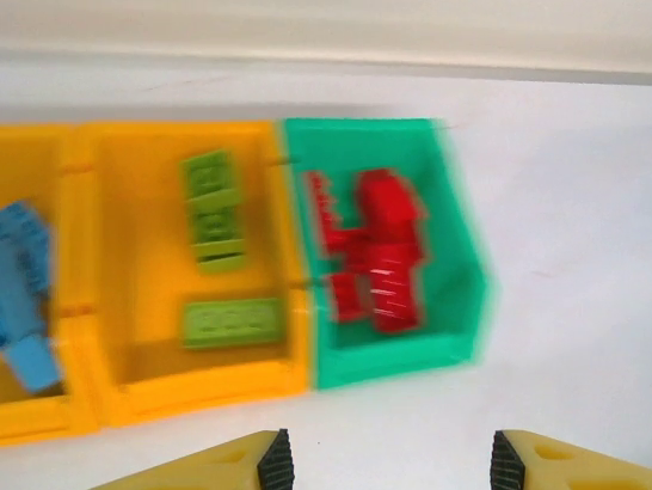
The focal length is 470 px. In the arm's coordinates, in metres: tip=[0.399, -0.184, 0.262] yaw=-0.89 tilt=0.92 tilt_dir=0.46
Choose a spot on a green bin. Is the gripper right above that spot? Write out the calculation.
Green bin: pixel (394, 357)
Spot straight below the gripper: (290, 487)
Error right in the image: about 0.060 m
Error up in the image: about 0.080 m
Image right, in the arm's axes = (cos(yaw), sin(yaw)) = (cos(-0.89), sin(-0.89)) = (0.629, -0.777)
Image up, in the arm's axes = (-sin(yaw), cos(yaw)) = (0.777, 0.629)
Move = error right * image right + error up * image up = 0.060 * (0.629, -0.777) + 0.080 * (0.777, 0.629) = (0.100, 0.004) m
New position = tip + move = (0.399, -0.184) + (0.100, 0.004) = (0.499, -0.180) m
Distance to move = sqrt(0.100^2 + 0.004^2) = 0.100 m
Lined up (within 0.02 m)? 0.100 >= 0.02, so no
